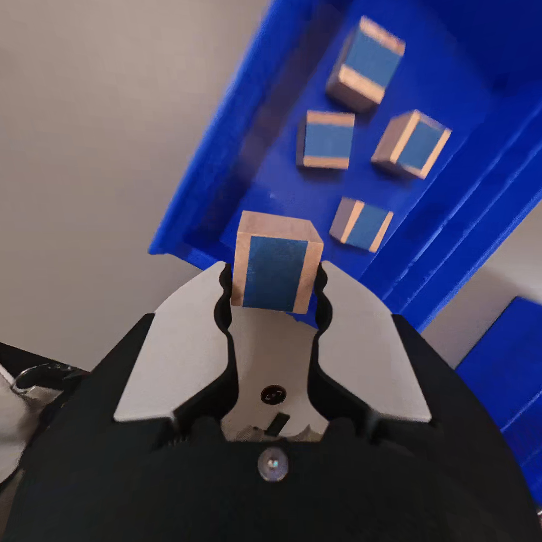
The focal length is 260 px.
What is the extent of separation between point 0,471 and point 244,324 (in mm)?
403

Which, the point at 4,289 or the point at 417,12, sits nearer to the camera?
the point at 417,12

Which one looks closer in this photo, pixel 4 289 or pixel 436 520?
pixel 436 520

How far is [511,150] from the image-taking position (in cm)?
21.7

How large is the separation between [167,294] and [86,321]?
9.5 centimetres

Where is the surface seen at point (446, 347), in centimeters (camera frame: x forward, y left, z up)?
(38.7, -26.2, -11.5)

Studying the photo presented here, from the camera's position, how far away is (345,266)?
29.8 cm

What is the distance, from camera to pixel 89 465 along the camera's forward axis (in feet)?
0.171

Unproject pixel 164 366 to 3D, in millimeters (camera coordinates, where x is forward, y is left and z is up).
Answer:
(73, 29, -27)

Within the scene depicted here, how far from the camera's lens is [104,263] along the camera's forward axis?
27.5 cm

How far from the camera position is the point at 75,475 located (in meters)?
0.050

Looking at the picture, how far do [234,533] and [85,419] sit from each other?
42 mm

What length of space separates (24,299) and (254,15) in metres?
0.346

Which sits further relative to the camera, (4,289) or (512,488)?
(4,289)

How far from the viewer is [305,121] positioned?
0.714 feet

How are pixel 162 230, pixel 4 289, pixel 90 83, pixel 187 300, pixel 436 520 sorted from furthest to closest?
pixel 4 289
pixel 90 83
pixel 162 230
pixel 187 300
pixel 436 520

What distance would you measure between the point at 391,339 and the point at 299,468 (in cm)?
4.9

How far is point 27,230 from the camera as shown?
0.258 metres

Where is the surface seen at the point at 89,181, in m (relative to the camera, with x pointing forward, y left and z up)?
(0.249, 0.167, 0.082)

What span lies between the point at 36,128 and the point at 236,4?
0.194 metres

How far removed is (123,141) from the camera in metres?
0.241

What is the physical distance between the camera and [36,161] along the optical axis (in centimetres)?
24.0

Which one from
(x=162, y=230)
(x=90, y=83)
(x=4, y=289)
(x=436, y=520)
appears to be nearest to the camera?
(x=436, y=520)
